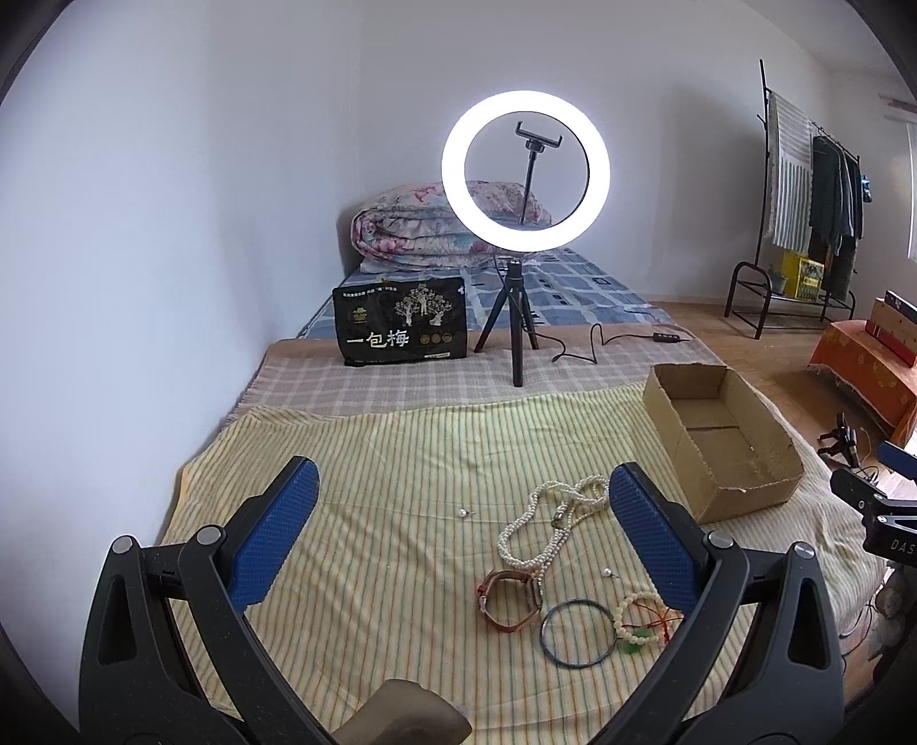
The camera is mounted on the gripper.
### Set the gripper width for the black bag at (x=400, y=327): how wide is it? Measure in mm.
150 millimeters.

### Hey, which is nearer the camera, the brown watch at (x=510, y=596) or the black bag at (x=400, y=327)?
The brown watch.

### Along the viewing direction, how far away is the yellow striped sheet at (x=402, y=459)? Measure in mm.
418 millimeters.

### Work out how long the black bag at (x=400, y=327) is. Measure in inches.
9.3 inches.

